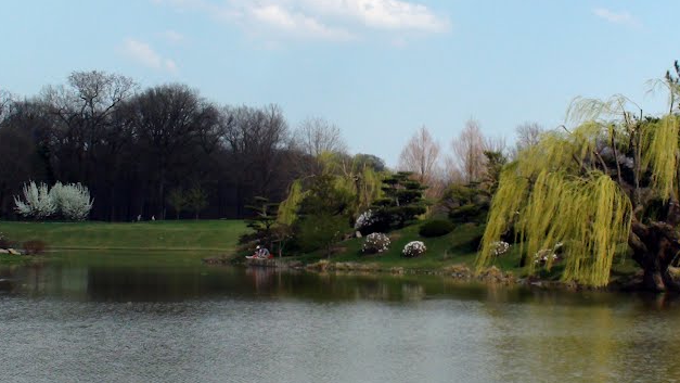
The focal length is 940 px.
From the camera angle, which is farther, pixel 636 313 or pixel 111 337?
pixel 636 313

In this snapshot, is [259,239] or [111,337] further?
[259,239]

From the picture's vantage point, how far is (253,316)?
29.3 meters

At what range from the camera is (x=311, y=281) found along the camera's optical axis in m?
45.1

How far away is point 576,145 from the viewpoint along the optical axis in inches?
1502

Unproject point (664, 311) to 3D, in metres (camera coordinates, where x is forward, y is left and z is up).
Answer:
(30.54, -10.65, -3.96)

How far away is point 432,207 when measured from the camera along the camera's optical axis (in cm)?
6547

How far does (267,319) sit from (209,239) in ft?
174

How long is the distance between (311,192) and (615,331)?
3456 cm

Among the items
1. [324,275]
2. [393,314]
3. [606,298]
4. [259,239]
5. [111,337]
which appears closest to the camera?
[111,337]

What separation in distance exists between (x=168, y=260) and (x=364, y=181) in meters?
14.2

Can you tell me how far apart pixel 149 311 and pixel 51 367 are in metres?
10.2

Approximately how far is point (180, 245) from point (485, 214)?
1289 inches

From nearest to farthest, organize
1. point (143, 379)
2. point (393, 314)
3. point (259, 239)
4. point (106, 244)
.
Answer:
point (143, 379)
point (393, 314)
point (259, 239)
point (106, 244)

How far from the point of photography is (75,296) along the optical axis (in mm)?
34852

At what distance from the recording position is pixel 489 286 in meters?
41.6

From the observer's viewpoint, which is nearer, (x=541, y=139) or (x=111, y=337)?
(x=111, y=337)

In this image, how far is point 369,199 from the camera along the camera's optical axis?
6426 cm

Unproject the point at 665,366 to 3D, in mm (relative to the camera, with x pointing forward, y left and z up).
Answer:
(20244, -7073, -3801)

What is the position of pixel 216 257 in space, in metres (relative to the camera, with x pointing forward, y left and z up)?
(62.26, 8.05, -4.31)

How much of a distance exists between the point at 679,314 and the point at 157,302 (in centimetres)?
1751

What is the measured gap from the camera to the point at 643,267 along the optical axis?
38631mm

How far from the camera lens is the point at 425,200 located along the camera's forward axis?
64.1 meters
